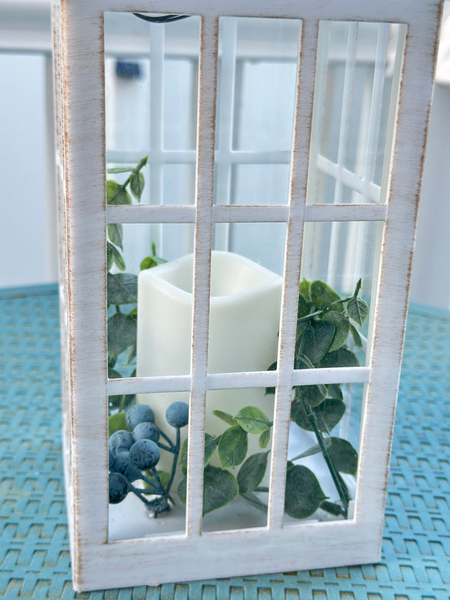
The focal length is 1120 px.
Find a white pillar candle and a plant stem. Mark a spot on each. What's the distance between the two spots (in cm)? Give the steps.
White pillar candle: pixel (227, 332), depth ≈ 54.1 cm
Plant stem: pixel (327, 458), depth ≈ 57.6 cm
Difference across the image ≈ 8.3 cm
Depth difference = 57.6 - 54.1 = 3.5 cm
Distance = √(difference across the image² + depth difference²) = √(8.3² + 3.5²) = 9.0 cm
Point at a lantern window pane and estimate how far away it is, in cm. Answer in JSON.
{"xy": [153, 101], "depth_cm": 54.7}
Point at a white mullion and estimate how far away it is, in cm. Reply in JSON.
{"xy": [200, 269], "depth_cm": 51.8}
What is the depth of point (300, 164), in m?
0.513
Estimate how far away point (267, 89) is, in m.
0.607
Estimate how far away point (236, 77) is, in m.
0.623
